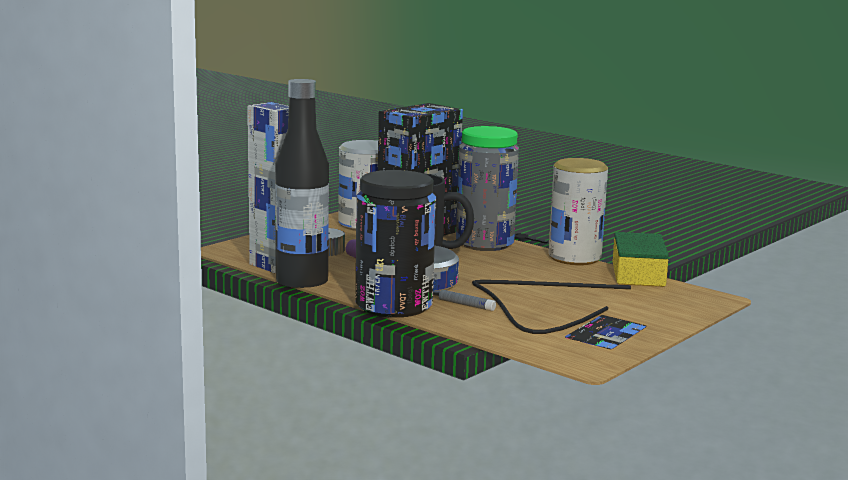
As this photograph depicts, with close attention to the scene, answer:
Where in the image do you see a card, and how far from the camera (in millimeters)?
(606, 332), 1248 millimeters

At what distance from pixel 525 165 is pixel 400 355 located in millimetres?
829

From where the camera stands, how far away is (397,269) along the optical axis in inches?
49.37

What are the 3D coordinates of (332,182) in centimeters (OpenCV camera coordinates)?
(-14.2, -8.9, 185.8)

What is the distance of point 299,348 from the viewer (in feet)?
12.174

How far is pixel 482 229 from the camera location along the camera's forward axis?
1.505m

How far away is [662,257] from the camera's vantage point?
1388 mm

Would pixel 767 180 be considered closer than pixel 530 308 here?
No

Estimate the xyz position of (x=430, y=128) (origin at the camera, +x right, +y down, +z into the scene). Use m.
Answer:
(0.008, -0.141, 1.514)

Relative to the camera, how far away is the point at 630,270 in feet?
4.581

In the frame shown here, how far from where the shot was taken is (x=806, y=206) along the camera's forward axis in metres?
1.796

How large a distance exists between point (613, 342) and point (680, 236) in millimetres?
441

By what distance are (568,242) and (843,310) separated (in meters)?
3.034

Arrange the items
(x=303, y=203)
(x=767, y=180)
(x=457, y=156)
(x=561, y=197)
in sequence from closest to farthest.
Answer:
(x=303, y=203) < (x=561, y=197) < (x=457, y=156) < (x=767, y=180)

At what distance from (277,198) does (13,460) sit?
410mm

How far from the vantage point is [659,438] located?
3.169 m

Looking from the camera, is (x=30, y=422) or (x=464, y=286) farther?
(x=464, y=286)

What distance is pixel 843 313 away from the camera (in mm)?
4165
